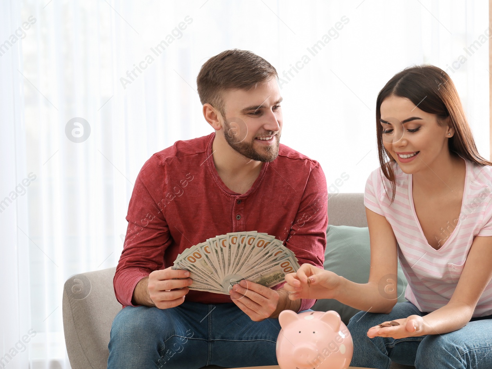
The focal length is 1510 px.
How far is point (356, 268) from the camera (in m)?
3.559
